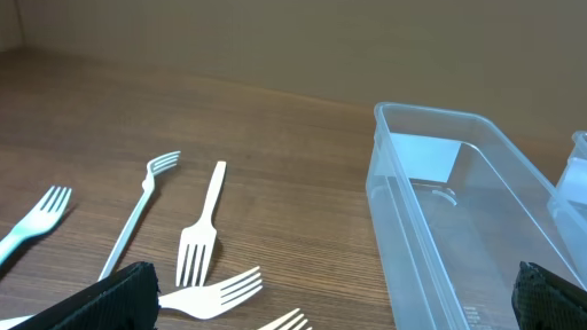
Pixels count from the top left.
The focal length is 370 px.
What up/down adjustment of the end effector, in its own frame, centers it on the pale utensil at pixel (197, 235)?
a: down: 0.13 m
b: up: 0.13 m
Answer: a
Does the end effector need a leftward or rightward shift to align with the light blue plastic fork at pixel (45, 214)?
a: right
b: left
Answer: b
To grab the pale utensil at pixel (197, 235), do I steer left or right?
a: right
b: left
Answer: b
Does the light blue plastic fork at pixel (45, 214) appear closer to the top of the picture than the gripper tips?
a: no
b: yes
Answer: b
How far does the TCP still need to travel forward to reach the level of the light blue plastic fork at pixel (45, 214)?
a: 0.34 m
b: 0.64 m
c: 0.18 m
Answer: c
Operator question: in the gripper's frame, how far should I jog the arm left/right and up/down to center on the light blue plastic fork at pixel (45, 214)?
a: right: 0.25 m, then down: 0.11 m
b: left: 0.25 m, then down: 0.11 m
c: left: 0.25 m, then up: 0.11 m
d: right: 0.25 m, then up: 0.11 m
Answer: b
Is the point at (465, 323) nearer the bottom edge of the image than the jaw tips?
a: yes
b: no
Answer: a
